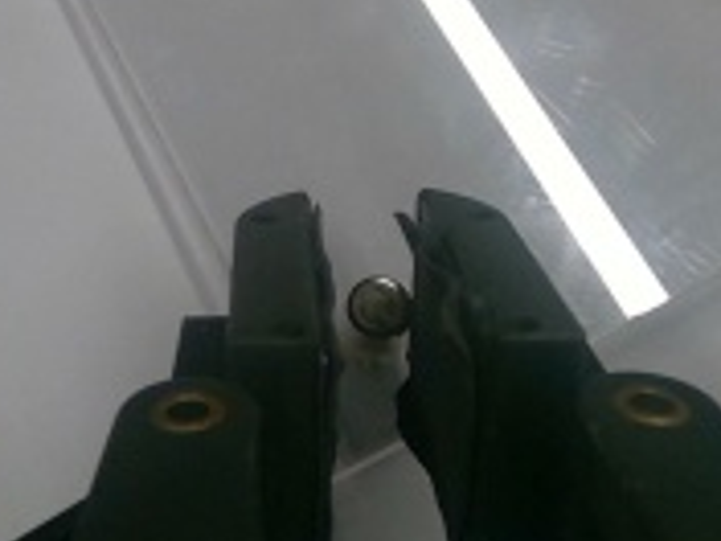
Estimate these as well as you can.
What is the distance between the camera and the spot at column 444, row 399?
From the viewpoint of this photo, the spot at column 444, row 399 is 8.3 cm away.
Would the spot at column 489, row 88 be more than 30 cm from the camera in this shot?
No
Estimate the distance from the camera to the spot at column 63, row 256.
The camera sees the spot at column 63, row 256 at a depth of 12.8 cm.
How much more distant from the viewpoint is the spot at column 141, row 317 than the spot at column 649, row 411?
The depth gap between the spot at column 649, row 411 and the farther spot at column 141, row 317 is 5.0 cm.
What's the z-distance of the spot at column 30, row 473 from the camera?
The camera depth at the spot at column 30, row 473 is 12.1 cm.
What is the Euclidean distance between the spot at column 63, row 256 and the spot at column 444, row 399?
The Euclidean distance from the spot at column 63, row 256 to the spot at column 444, row 399 measures 7.0 cm.
